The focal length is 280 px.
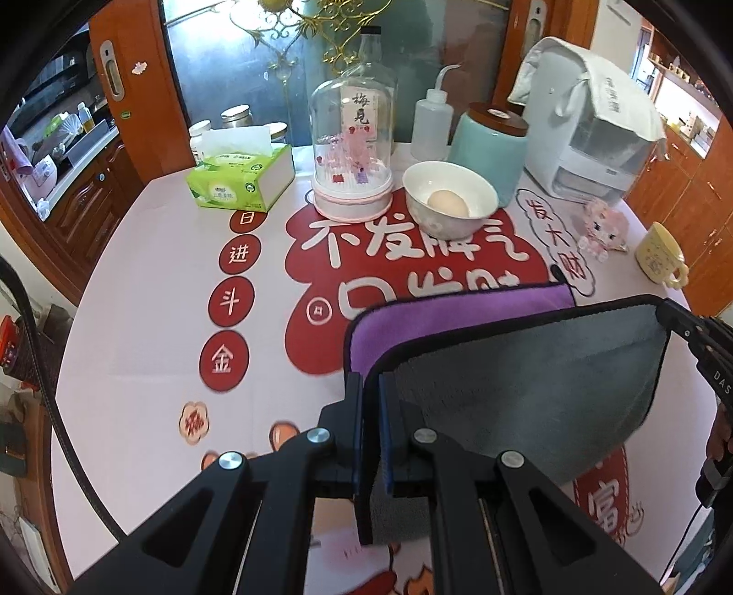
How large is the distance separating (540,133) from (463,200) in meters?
0.26

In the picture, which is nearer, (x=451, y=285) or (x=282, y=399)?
(x=282, y=399)

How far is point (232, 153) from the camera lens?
0.32 metres

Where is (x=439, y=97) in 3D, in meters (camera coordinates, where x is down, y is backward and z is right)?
(-0.330, -0.334, 0.116)

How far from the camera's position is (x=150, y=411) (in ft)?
0.70

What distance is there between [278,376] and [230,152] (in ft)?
1.02

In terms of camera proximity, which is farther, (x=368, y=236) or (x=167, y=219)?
(x=167, y=219)

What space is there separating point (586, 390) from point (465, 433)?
96 mm

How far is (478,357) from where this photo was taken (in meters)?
0.15

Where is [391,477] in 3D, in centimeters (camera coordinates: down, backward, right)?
(4.6, -6.7, 0.7)

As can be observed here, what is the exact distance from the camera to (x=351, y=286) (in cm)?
29.4

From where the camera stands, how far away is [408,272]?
0.30 meters

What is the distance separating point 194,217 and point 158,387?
0.26 meters

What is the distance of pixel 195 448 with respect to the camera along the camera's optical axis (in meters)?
0.20

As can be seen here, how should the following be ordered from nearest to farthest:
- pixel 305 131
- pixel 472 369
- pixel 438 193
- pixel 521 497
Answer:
pixel 521 497
pixel 472 369
pixel 438 193
pixel 305 131

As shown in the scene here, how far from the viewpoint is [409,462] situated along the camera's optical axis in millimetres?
72

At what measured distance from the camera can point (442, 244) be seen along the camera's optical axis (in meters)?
0.33

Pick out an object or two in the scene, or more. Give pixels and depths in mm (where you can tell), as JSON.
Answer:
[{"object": "towel", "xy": [518, 375], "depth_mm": 145}, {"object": "glass dome", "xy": [352, 151]}, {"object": "white appliance", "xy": [591, 133]}, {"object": "egg", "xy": [451, 199], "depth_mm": 305}, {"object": "squeeze bottle", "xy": [431, 117], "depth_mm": 355}, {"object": "teal jar", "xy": [490, 149], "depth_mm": 288}]
